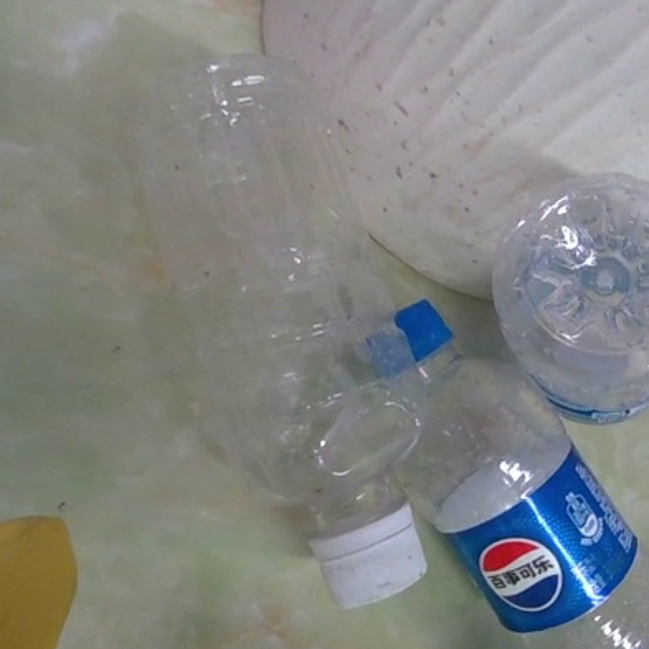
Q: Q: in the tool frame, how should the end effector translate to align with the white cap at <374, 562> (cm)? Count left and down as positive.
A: 0.6, 7.6
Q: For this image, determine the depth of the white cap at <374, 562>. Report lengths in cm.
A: 17.9
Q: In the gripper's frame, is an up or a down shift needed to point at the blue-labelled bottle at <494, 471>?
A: down
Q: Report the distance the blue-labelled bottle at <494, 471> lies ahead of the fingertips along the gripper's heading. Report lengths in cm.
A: 8.8
